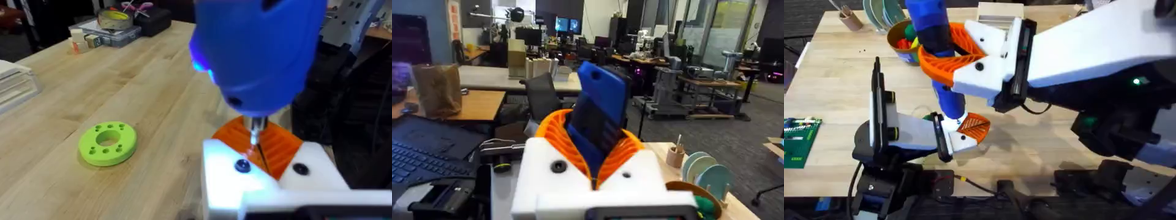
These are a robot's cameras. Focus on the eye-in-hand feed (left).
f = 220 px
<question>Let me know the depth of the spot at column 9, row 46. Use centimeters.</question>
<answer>Approx. 269.1 cm.</answer>
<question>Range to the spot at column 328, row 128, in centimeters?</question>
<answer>Approx. 43.3 cm.</answer>
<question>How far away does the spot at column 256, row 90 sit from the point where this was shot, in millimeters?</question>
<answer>Approx. 84 mm.</answer>
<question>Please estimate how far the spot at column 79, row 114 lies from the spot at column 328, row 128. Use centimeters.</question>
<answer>Approx. 48.5 cm.</answer>
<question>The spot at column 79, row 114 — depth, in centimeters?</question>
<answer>Approx. 43.4 cm.</answer>
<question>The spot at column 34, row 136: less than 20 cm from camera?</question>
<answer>No.</answer>
